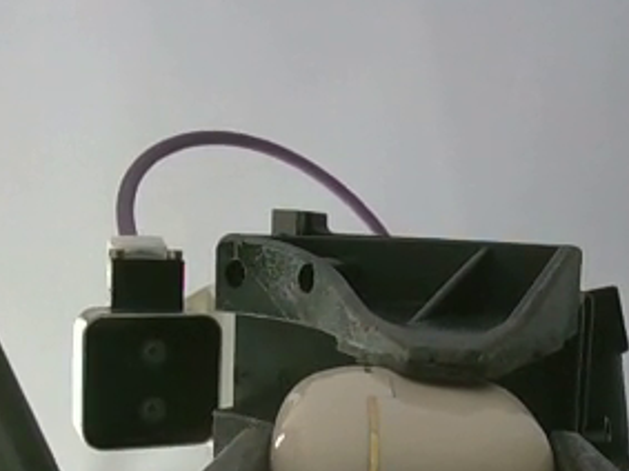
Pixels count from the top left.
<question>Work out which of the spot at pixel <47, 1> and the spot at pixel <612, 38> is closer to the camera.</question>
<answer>the spot at pixel <612, 38></answer>
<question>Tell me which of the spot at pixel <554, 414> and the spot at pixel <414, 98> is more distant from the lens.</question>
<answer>the spot at pixel <414, 98></answer>
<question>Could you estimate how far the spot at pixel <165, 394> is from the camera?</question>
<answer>27.4 cm</answer>
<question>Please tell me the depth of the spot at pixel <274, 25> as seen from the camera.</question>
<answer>76.9 cm</answer>
